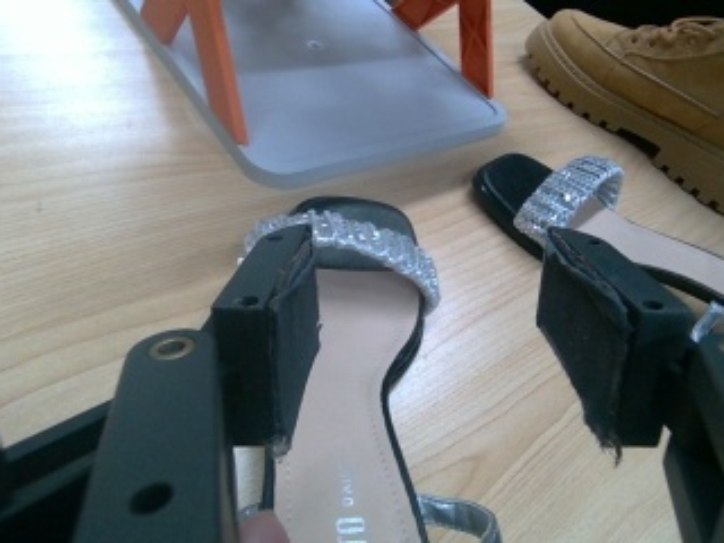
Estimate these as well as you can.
Input: How far would I have to move to get from the spot at [505, 462] to the spot at [30, 121] in a straight line? Use inches. Just the number.
Output: 12.0
Input: Which is more close to camera, the spot at [182, 250] or the spot at [236, 304]?
Output: spot at [236, 304]
Input: Camera-to-spot at [30, 121] range? Use inches. Just the number.
Output: 11.0
Input: Depth to the spot at [535, 471], please. Use inches. Just the number.
Output: 8.9
Input: distance between the spot at [544, 440] and the spot at [182, 250]? Use inches. Just the number.
Output: 8.1
Input: Need depth of the spot at [505, 462] from the camera. Use inches. Just the number.
Output: 8.9
